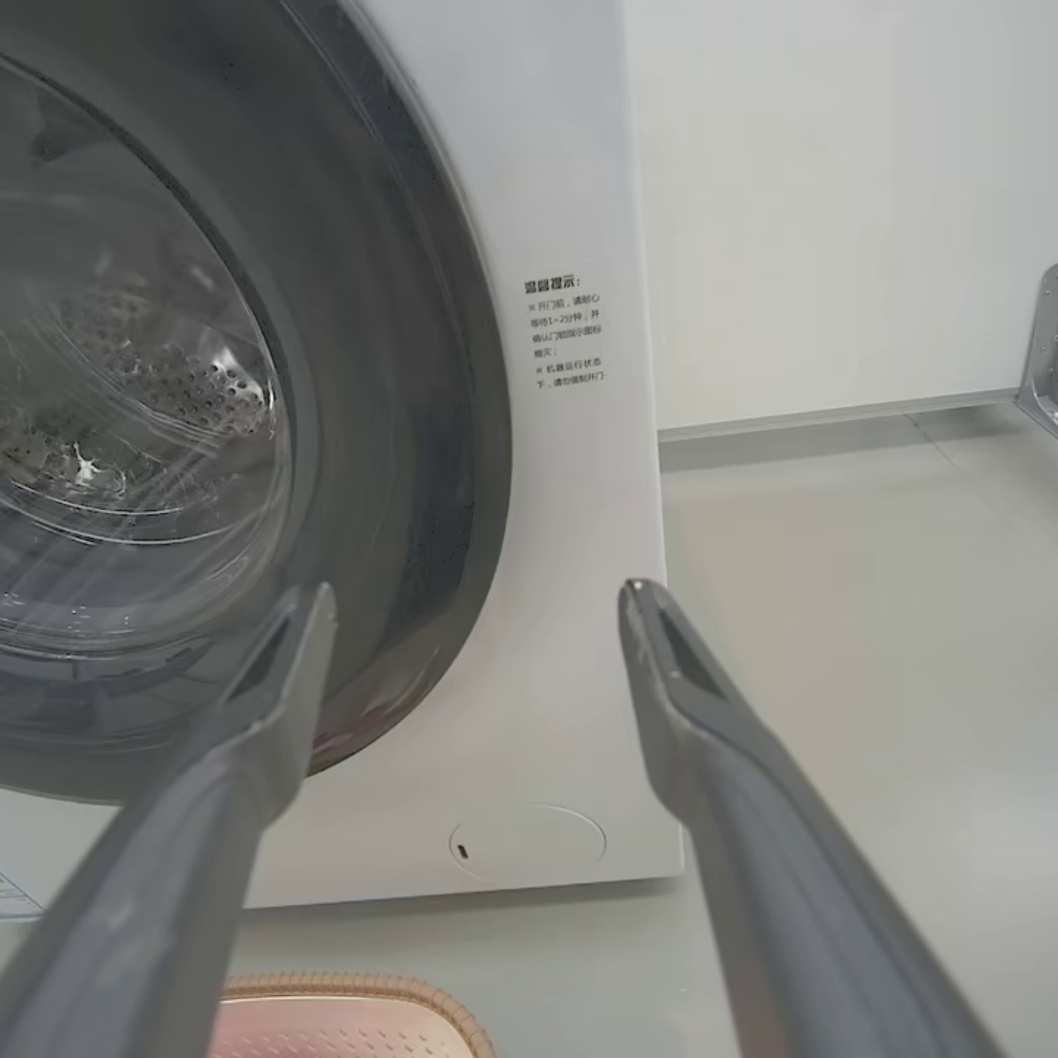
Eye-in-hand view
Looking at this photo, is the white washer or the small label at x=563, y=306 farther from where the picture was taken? the white washer
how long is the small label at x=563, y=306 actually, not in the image about 1.7 in
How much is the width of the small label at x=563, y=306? about 1.1 in
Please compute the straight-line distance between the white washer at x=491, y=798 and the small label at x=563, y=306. about 12.0 in
